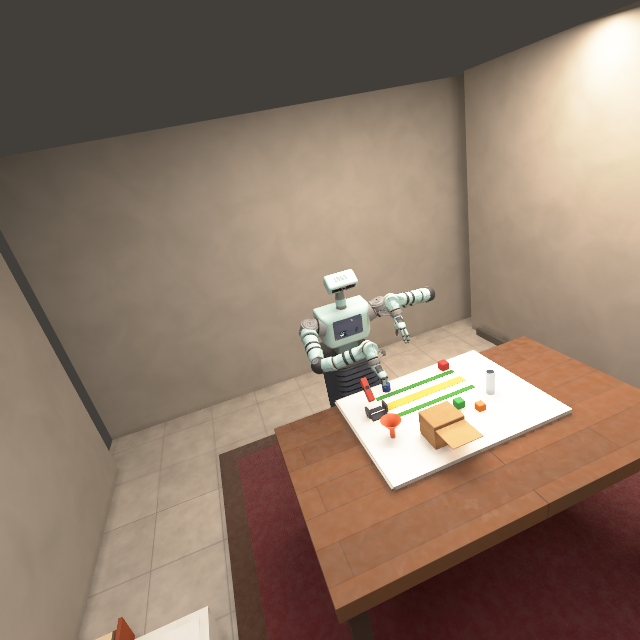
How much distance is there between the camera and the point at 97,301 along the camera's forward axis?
10.332 ft

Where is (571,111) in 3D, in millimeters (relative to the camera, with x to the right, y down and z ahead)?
(1660, -1376, 2469)

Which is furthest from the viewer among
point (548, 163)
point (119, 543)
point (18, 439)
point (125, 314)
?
point (125, 314)

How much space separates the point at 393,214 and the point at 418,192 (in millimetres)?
334

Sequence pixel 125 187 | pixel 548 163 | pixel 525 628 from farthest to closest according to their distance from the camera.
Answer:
pixel 125 187, pixel 548 163, pixel 525 628

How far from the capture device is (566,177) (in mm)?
2637

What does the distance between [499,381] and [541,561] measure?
920 mm

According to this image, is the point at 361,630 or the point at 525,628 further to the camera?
the point at 525,628

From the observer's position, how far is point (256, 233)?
132.76 inches

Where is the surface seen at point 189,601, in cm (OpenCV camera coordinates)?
(-72.5, 156.3, 207.7)

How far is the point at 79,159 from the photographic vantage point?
279.0 cm

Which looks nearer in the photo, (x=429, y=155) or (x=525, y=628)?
(x=525, y=628)

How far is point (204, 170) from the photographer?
307.4 cm

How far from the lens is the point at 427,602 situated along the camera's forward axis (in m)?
1.839

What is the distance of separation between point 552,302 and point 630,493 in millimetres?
1474

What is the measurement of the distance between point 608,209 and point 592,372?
1.175 meters

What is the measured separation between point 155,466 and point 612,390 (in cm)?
322.6

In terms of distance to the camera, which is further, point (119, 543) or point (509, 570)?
point (119, 543)

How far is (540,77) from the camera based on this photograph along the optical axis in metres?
2.600

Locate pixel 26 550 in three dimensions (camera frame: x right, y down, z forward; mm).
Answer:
(-1442, 1132, 1837)

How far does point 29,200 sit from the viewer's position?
2.778 m

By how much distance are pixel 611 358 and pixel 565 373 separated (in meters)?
1.064

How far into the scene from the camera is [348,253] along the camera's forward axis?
3.715 m
